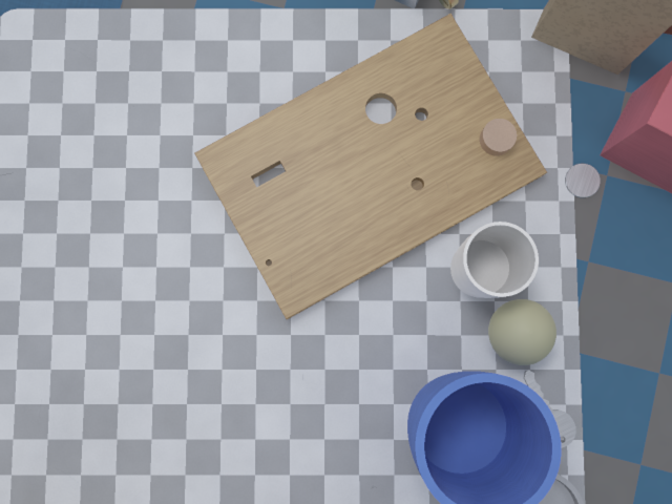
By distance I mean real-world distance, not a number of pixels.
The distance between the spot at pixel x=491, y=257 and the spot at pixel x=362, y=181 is 0.094 m.
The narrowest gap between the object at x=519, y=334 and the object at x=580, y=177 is 0.078 m.
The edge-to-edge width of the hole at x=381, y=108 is 0.020 m.
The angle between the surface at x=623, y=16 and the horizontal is 90°.
